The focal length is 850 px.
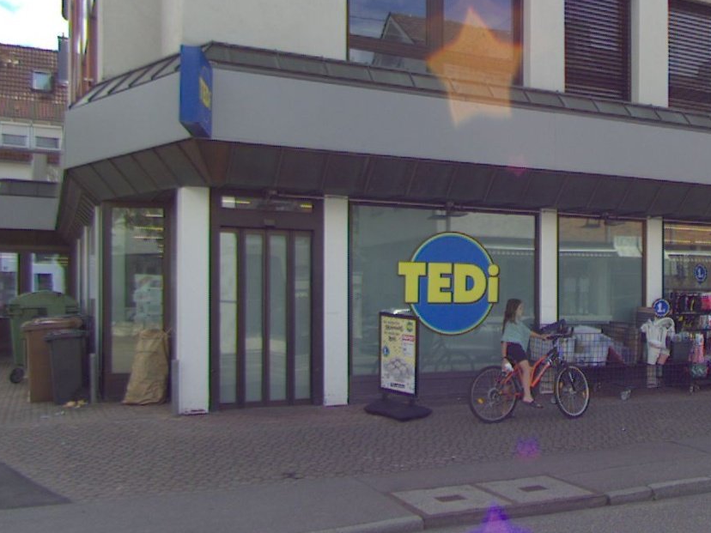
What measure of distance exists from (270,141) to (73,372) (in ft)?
14.0

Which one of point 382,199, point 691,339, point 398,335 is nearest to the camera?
point 398,335

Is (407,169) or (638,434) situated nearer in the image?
(638,434)

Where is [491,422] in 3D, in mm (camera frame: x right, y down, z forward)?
(1517, 1679, 9333)

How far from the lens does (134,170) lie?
10721 millimetres

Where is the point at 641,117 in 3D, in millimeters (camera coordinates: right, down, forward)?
(3943, -2008, 11303)

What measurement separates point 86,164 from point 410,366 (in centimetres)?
466

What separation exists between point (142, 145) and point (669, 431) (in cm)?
660

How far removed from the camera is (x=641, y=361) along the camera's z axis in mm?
12283

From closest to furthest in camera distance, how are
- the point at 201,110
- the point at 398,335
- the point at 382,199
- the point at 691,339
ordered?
1. the point at 201,110
2. the point at 398,335
3. the point at 382,199
4. the point at 691,339

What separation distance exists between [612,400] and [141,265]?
6445 millimetres

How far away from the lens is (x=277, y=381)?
1069 centimetres

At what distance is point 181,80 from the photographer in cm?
855

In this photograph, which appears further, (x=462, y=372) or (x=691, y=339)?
(x=691, y=339)

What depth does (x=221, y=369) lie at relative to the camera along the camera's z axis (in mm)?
10502

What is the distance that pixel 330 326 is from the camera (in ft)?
35.4

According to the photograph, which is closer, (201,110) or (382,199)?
(201,110)

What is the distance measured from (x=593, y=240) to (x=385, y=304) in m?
3.39

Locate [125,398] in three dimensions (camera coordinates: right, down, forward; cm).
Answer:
(-280, 160, 1129)

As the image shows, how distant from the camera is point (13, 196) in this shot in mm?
20910

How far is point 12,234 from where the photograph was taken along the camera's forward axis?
69.4 ft

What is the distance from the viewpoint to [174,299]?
10176 millimetres

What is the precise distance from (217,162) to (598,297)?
577 cm
